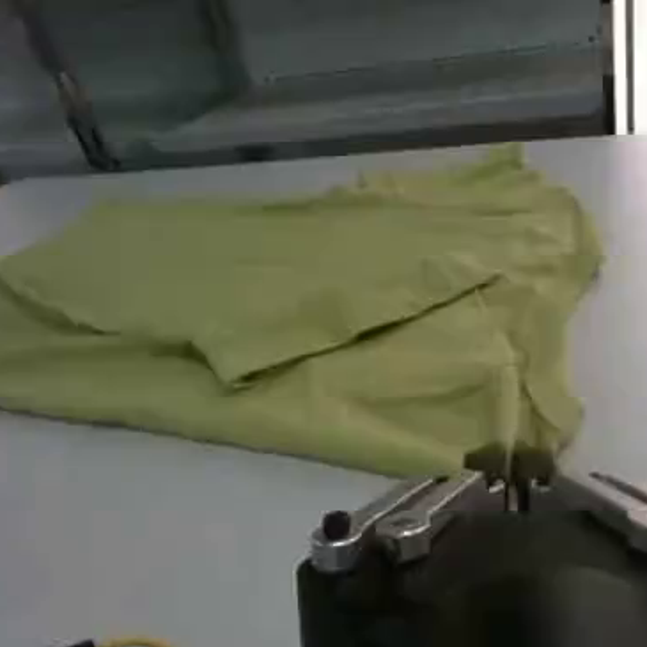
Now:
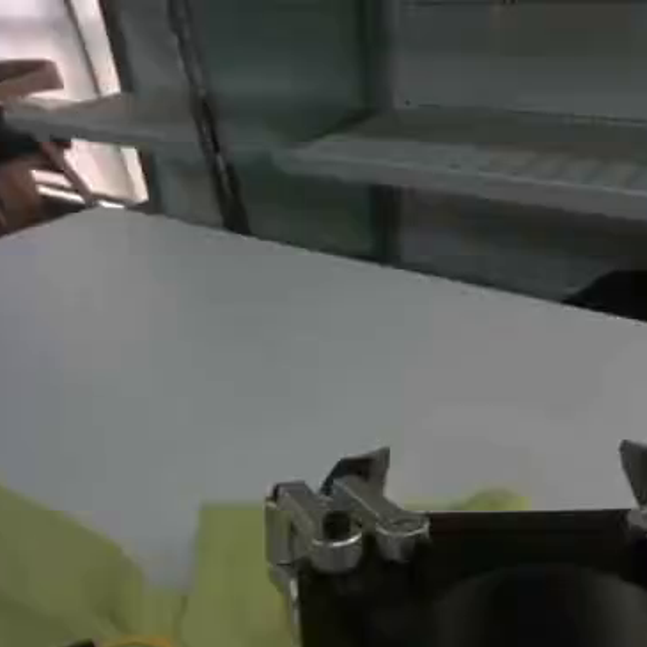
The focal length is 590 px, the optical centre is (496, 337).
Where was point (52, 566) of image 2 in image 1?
[116, 311]
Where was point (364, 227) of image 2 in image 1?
hidden
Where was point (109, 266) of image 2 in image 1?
[52, 209]
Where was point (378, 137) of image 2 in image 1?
[244, 110]
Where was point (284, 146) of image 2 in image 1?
[158, 133]
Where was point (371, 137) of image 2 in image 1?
[238, 111]
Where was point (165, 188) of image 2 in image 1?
hidden
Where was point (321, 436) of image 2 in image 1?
[266, 233]
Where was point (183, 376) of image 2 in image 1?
[153, 236]
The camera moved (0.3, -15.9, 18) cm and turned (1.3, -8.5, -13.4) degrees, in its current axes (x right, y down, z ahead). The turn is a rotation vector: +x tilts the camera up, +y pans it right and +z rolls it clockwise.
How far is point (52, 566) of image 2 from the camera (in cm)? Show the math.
Match in image 1: (116, 311)
Lens distortion: too large to triangulate
Estimated depth ≈ 24.9 cm
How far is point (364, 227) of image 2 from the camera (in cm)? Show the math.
Match in image 1: hidden, so can't triangulate
Estimated depth ≈ 139.4 cm
